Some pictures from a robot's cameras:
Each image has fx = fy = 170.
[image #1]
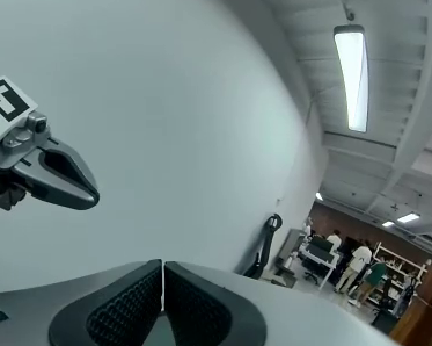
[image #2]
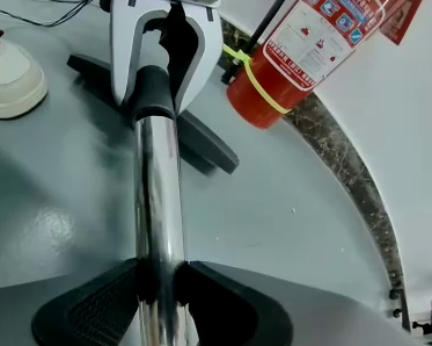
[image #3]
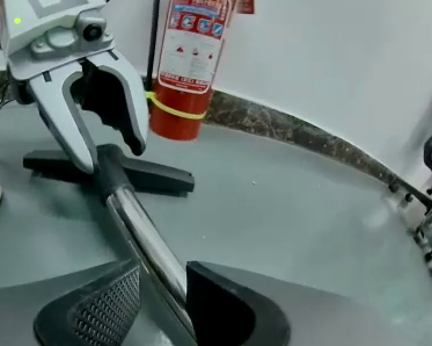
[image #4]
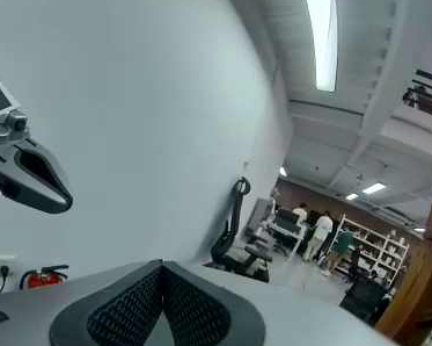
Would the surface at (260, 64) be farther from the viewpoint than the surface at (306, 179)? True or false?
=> False.
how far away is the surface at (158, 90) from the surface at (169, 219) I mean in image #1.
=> About 68.2 centimetres.
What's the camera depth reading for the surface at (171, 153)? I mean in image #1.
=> 83.2 centimetres or so.
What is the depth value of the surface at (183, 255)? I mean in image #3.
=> 20.0 centimetres from the camera.
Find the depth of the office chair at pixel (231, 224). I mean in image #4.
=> About 166.0 centimetres.
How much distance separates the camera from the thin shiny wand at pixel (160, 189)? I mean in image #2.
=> Roughly 10.1 centimetres from the viewpoint.
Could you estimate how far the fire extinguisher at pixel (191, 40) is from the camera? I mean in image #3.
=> 27.8 centimetres or so.
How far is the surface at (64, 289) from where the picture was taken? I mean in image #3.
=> It's about 4.6 centimetres away.
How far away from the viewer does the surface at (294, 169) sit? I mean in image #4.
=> It's 617.4 centimetres away.
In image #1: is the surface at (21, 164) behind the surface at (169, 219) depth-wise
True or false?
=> False.
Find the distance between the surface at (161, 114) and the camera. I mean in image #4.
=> It's 80.2 centimetres away.
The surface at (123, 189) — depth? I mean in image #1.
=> Maybe 69.7 centimetres.
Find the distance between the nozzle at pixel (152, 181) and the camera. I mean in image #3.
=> 23.7 centimetres, roughly.
